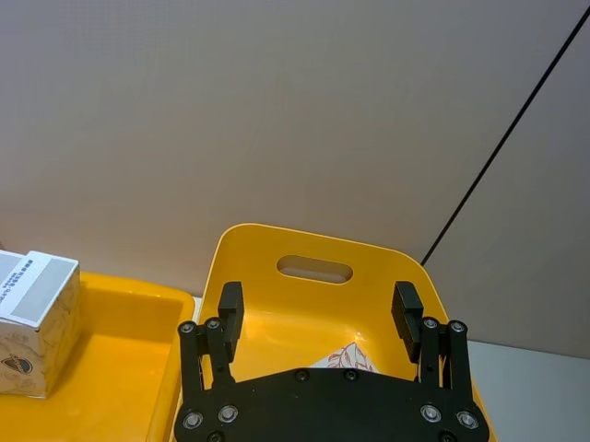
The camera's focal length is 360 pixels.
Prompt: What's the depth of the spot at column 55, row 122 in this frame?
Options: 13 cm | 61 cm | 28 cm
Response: 28 cm

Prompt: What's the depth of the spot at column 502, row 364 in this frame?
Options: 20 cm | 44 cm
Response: 44 cm

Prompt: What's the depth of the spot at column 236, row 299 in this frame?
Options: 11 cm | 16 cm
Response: 16 cm

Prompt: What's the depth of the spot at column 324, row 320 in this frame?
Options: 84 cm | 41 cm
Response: 41 cm

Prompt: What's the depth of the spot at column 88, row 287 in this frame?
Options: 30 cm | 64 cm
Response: 30 cm

